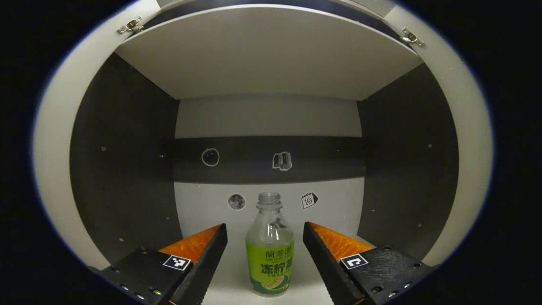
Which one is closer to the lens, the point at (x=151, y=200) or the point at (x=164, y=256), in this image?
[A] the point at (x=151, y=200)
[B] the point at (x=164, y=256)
B
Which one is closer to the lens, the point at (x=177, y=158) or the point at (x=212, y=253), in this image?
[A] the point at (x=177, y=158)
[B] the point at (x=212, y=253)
B
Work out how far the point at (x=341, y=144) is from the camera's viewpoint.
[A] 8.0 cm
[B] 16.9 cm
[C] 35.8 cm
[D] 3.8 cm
C
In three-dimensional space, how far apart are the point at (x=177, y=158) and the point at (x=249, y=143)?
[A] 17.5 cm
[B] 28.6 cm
A
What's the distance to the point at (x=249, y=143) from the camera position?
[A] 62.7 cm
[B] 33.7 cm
B
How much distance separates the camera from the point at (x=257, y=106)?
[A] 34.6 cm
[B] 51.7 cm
A
